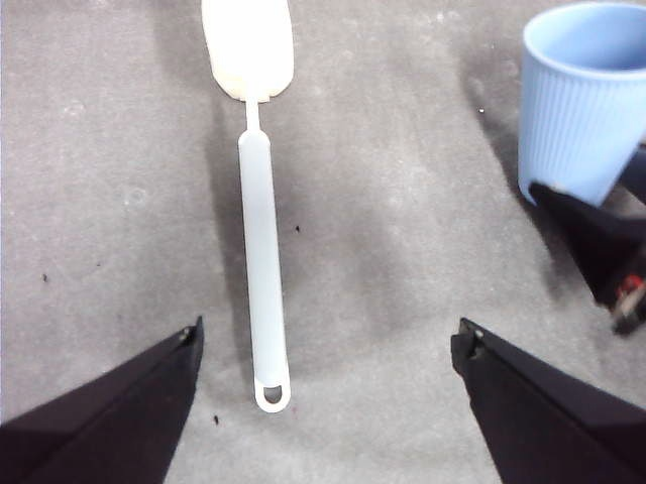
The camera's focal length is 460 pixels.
I'm trying to figure out the layout here. Is the blue ribbed cup on the left or the right of the handle in the photo? Right.
Looking at the photo, should the gripper move up or down to decrease its distance from the blue ribbed cup? Up.
